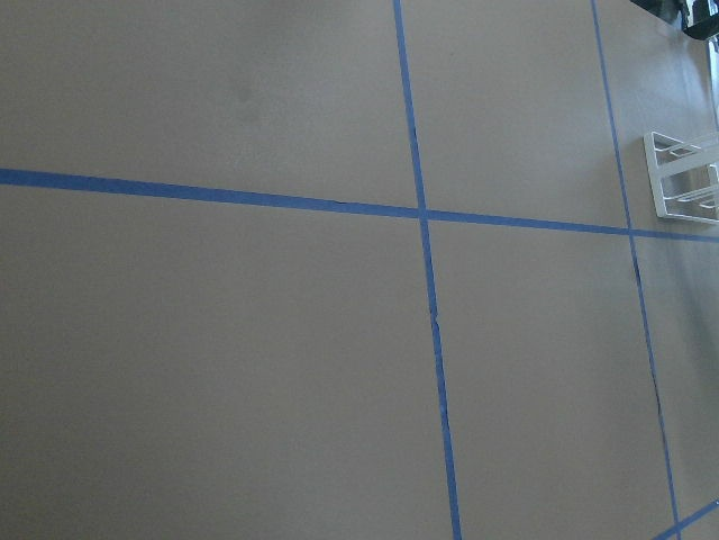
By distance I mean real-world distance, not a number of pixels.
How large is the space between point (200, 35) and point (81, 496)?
0.333 metres

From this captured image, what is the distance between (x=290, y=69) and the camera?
0.448 meters

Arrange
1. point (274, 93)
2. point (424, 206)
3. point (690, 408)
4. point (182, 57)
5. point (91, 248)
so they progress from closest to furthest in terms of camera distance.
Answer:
point (91, 248) < point (182, 57) < point (274, 93) < point (424, 206) < point (690, 408)

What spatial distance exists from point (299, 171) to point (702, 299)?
734 mm

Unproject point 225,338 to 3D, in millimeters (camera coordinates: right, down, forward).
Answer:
(-97, 47, 375)

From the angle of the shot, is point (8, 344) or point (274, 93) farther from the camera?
point (274, 93)

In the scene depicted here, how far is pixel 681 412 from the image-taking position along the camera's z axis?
73.8 cm

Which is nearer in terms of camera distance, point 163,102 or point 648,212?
point 163,102

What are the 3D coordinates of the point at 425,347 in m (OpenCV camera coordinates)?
(0.060, 0.068, 0.483)

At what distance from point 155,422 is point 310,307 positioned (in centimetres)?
14.1

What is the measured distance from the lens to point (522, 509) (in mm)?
521

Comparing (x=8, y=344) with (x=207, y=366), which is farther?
(x=207, y=366)

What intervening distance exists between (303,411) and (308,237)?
0.138 m

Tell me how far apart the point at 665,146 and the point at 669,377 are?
37.3 cm

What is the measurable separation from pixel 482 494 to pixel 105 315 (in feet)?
1.211

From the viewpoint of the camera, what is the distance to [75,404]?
31.5cm

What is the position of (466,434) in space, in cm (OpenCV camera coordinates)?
(10.1, 15.3, 49.4)

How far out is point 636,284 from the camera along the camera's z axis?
72.4cm

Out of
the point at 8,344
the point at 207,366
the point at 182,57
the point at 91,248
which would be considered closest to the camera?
the point at 8,344

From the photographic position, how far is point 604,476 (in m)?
0.608

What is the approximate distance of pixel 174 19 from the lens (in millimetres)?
393

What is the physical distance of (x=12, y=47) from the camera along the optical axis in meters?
0.327

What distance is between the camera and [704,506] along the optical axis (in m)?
0.733
